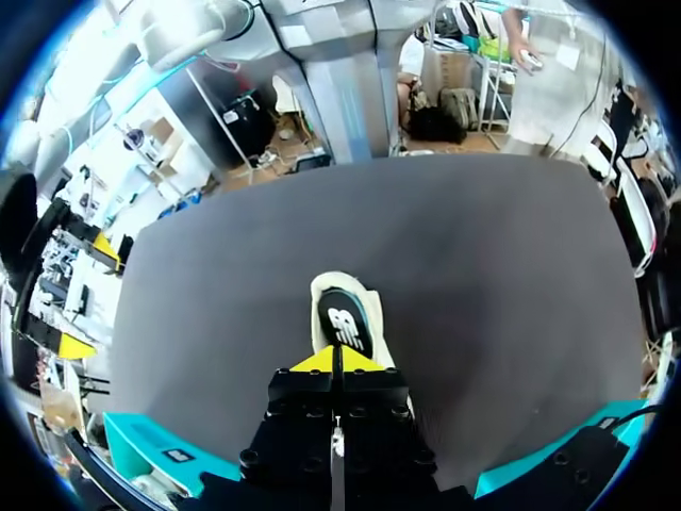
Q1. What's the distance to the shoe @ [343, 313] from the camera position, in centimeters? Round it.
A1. It's 26 cm away.

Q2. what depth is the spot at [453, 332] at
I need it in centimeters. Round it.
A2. Roughly 29 cm.

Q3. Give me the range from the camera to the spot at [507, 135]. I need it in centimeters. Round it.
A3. Somewhere near 136 cm.

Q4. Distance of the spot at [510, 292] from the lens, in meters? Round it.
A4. It's about 0.29 m away.

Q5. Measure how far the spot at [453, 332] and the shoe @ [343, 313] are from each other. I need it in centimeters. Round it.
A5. Looks like 18 cm.

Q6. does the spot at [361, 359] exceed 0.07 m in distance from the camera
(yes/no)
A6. yes

